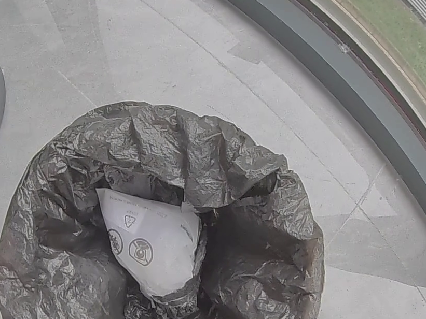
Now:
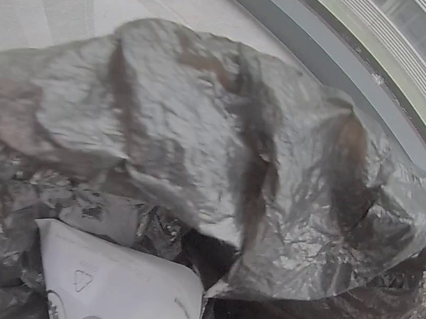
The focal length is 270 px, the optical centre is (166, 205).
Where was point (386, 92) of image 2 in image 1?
[353, 58]
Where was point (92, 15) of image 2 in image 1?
[98, 26]
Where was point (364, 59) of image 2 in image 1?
[331, 31]
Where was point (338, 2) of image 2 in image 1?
out of view
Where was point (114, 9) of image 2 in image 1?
[115, 17]
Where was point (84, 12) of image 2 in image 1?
[91, 24]
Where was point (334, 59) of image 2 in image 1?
[302, 36]
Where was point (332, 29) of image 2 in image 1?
[301, 8]
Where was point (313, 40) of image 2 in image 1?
[282, 22]
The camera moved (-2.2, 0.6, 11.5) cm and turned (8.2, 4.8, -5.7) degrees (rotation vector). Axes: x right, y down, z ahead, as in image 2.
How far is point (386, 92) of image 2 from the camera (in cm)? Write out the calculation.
In image 1: (353, 58)
Lens distortion: too large to triangulate
Estimated depth ≈ 32.4 cm
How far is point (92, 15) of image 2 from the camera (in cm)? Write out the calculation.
In image 1: (98, 26)
Lens distortion: too large to triangulate
Estimated depth ≈ 32.9 cm
